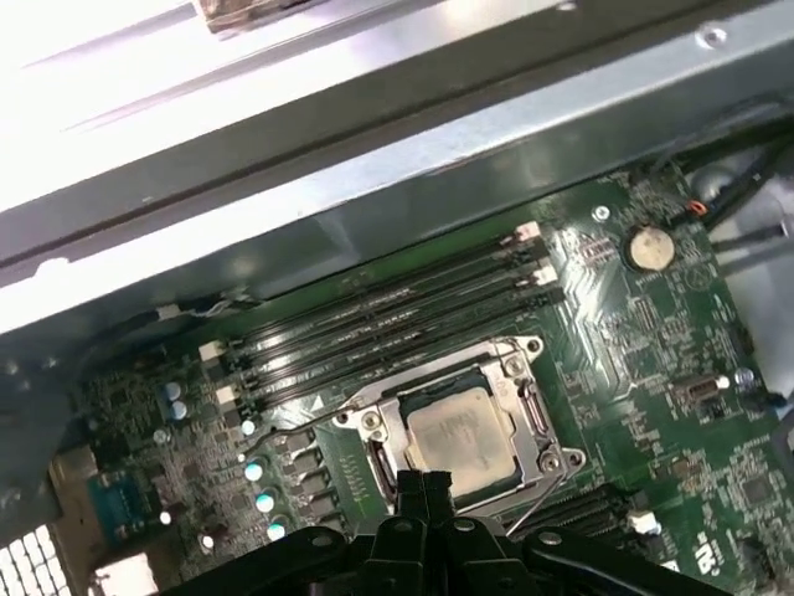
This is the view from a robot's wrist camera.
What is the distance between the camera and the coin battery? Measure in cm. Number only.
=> 22.3
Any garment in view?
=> No.
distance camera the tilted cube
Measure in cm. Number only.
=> No tilted cube visible.
